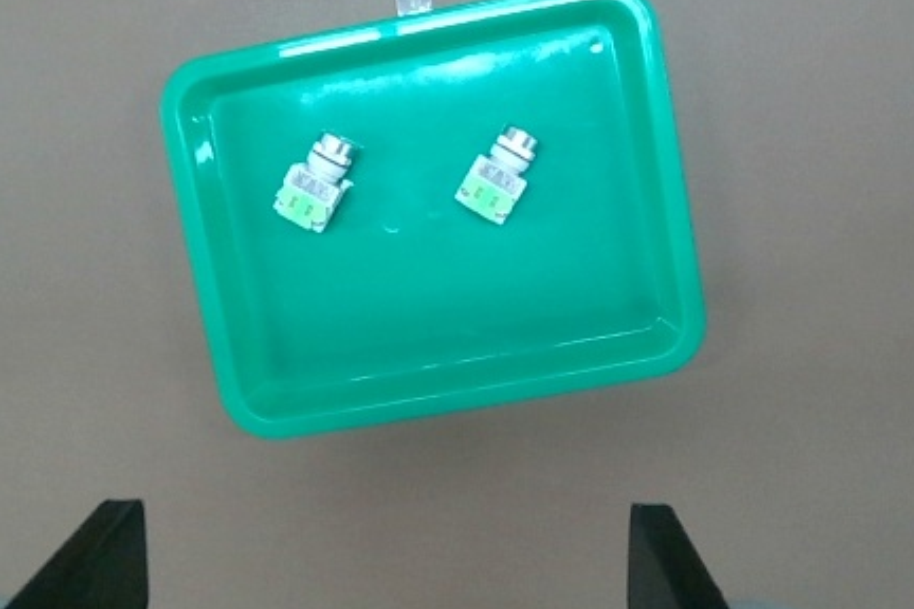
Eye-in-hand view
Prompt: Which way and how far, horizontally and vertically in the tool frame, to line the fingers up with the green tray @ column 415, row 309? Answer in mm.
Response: Go 9 millimetres left and 43 millimetres down.

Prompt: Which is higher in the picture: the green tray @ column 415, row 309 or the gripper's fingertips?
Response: The green tray @ column 415, row 309 is higher in the picture.

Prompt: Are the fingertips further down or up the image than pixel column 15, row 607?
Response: The fingertips are further up in the image.

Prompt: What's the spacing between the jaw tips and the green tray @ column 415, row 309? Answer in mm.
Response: I estimate 415 millimetres.

